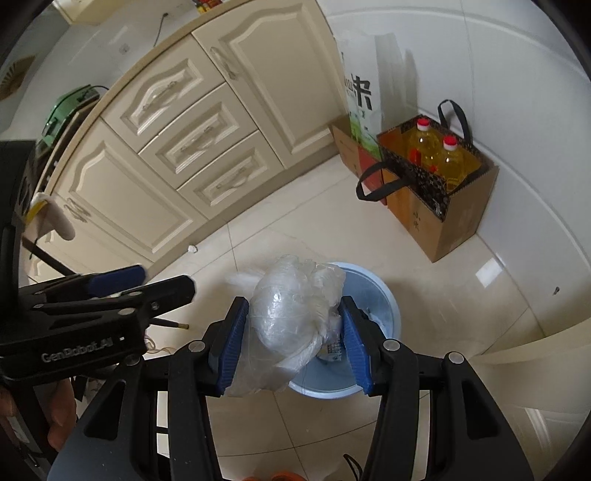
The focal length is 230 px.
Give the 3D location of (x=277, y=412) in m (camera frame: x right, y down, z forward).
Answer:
(-0.035, 0.483, 0.524)

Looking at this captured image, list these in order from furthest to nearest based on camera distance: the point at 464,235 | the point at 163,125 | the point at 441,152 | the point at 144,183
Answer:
1. the point at 144,183
2. the point at 163,125
3. the point at 464,235
4. the point at 441,152

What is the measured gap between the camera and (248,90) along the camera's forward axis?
0.620 metres

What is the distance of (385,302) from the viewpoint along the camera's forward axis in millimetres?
344

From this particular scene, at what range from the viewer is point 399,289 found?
1.880ft

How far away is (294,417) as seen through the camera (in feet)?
1.636

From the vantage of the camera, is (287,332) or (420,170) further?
(420,170)

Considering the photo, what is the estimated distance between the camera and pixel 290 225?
0.860 m

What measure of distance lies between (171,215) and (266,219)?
1.327 feet

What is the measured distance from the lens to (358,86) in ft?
1.462

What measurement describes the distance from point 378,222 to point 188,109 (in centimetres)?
72.8

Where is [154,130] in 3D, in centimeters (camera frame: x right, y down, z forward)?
(-45.1, -37.8, 59.8)

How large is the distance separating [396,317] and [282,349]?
28.7 centimetres

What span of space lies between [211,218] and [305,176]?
0.447m

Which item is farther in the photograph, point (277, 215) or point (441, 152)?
point (277, 215)

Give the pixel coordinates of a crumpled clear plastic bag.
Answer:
[295, 314]

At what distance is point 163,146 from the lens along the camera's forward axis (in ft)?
2.140

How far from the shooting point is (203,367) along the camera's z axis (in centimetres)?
6.8
